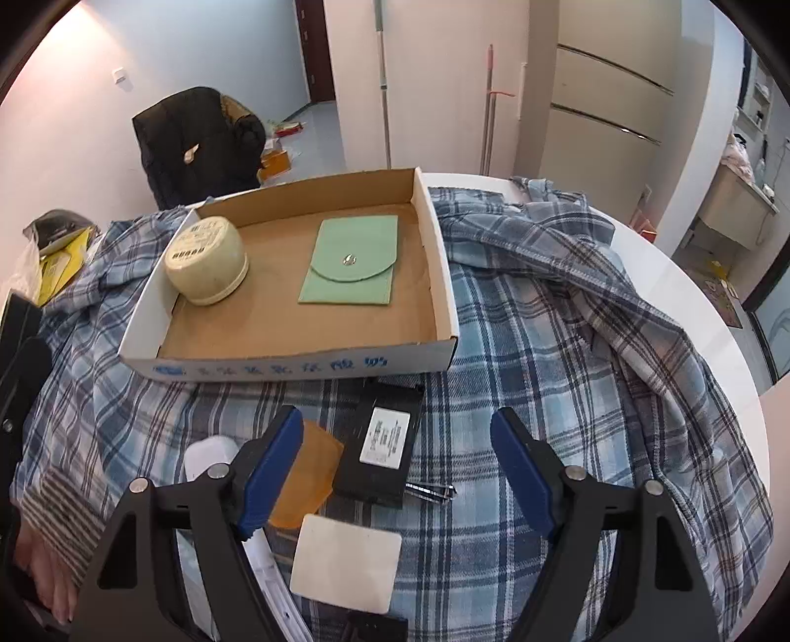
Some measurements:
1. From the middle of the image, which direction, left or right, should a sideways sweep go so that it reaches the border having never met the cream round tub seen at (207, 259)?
right
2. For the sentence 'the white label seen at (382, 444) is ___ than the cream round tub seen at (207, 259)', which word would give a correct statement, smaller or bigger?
smaller
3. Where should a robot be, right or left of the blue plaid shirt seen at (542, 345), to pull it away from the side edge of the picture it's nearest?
left
